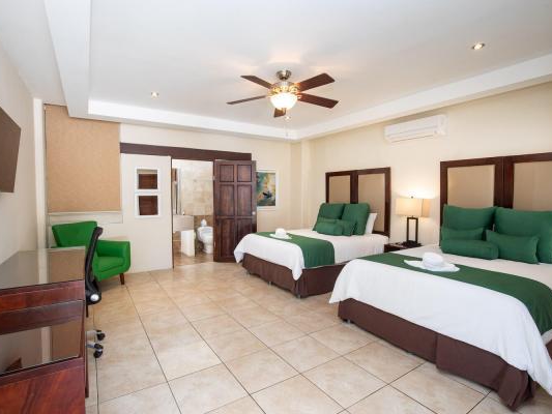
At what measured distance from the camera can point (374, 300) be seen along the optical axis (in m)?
2.82

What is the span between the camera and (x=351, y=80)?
358cm

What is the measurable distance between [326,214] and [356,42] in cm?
325

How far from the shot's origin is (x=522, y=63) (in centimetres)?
317

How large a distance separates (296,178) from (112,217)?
3.90 m

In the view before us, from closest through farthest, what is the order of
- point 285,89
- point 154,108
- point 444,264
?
point 444,264 → point 285,89 → point 154,108

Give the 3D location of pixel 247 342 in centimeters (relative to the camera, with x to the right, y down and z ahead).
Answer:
(-28, 129, 275)

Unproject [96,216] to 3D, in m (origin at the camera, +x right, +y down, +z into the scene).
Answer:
(-2.90, 0.16, 4.53)

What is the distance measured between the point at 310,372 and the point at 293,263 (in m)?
1.63

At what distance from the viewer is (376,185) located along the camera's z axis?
5.19 m

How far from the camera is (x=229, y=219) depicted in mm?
5775

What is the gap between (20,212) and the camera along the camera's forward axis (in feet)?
10.0

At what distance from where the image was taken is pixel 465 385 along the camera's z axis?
7.22 ft

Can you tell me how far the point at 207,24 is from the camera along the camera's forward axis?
7.75 ft

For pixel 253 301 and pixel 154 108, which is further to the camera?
pixel 154 108

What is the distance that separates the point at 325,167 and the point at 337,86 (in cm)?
254

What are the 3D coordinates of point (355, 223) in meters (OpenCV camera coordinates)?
(1.33, 0.27, 4.92)

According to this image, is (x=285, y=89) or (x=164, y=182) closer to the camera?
(x=285, y=89)

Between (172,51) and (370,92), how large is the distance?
261 centimetres

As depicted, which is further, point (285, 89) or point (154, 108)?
point (154, 108)

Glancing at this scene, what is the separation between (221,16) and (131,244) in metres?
4.01

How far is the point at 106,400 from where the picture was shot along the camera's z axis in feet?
6.37

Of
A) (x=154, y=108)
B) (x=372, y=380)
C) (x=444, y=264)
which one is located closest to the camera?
(x=372, y=380)
